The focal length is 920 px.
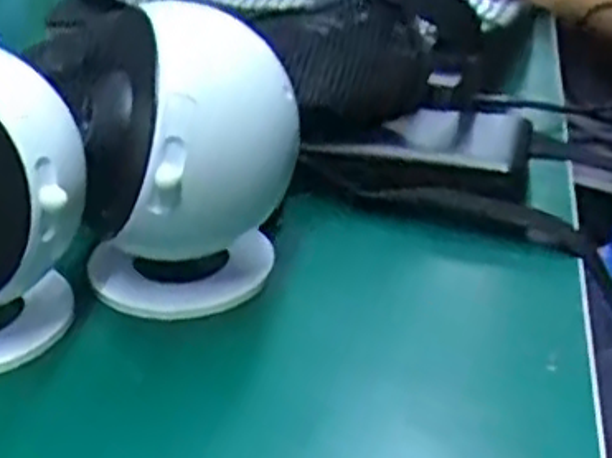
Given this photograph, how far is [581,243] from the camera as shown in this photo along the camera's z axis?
451 millimetres

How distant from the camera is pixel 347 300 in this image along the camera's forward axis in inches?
19.26

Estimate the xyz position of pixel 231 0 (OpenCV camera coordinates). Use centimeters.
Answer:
(-5.6, -17.2, 69.4)

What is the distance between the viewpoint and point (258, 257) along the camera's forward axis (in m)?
0.427

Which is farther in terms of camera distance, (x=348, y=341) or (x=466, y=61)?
(x=466, y=61)

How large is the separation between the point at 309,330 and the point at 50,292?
0.151m

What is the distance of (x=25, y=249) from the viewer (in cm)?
34.0

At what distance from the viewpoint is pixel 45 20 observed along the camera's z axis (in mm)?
736

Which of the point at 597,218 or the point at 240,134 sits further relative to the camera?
the point at 597,218

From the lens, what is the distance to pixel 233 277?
0.418 metres

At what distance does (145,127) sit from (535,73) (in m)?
0.356

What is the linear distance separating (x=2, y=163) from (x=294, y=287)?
20.4cm

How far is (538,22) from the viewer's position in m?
0.691

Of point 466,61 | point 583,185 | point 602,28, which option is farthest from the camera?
point 583,185

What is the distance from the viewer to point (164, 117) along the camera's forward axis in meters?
0.343

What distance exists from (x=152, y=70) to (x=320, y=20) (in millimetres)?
242

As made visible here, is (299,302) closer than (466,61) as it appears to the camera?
Yes

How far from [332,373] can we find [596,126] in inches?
15.43

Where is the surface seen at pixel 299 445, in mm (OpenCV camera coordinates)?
(-4, 122, 520)

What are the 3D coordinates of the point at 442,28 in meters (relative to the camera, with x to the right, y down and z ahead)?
(0.083, -0.122, 0.567)

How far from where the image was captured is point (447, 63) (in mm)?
600

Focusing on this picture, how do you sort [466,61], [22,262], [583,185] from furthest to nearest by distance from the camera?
[583,185], [466,61], [22,262]

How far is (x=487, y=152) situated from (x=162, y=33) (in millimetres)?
203
